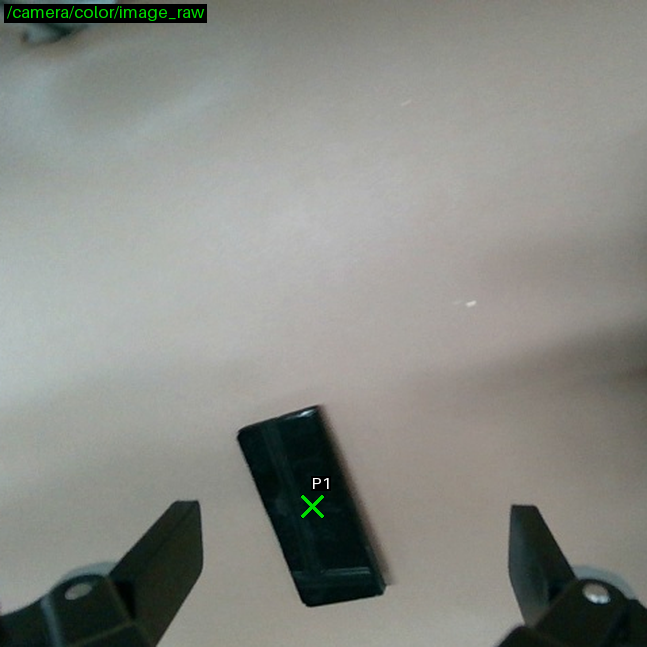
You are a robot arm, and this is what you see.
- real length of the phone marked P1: 6.3 inches
